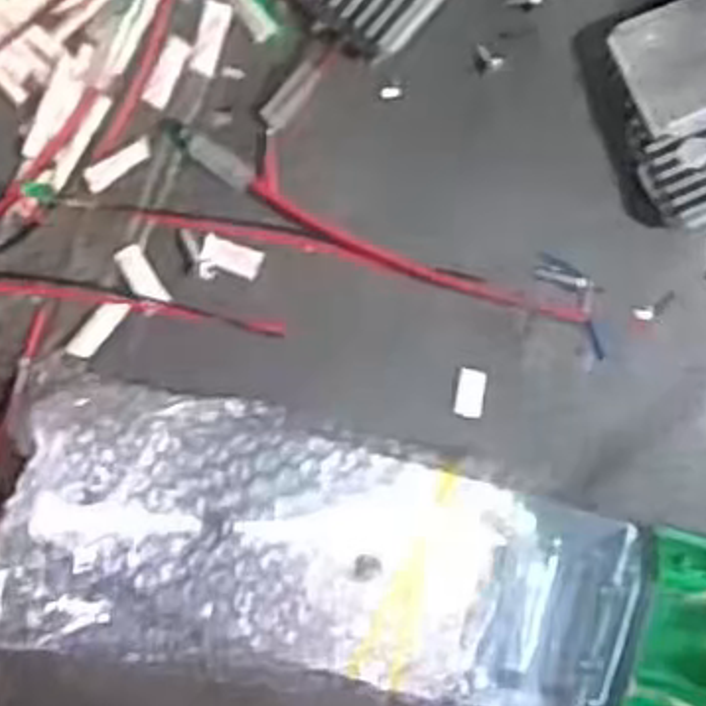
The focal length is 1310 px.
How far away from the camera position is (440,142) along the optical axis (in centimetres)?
36.6

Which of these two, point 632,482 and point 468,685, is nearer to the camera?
point 468,685

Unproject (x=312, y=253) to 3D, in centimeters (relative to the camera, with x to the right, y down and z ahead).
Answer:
(-1.1, -2.7, 36.3)

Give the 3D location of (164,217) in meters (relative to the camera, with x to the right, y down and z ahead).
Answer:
(-0.051, -0.036, 0.358)

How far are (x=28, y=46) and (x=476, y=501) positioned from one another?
170 mm

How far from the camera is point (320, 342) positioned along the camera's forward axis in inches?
14.29

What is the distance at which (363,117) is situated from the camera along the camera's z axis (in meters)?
0.363

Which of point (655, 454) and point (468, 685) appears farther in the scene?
point (655, 454)

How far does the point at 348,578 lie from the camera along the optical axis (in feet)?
1.121

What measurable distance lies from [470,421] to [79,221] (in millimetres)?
120

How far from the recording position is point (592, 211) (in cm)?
37.0

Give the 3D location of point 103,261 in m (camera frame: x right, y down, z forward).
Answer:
(-0.068, -0.025, 0.358)

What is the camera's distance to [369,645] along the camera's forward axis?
0.340 m

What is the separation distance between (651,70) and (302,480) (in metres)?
0.141

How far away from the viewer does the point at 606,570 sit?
1.112 feet

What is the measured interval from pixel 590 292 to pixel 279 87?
0.102 m

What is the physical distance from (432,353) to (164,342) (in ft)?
0.242

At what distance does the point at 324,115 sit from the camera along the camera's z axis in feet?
1.183

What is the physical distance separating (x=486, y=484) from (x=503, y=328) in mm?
50

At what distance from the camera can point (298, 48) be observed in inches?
14.14
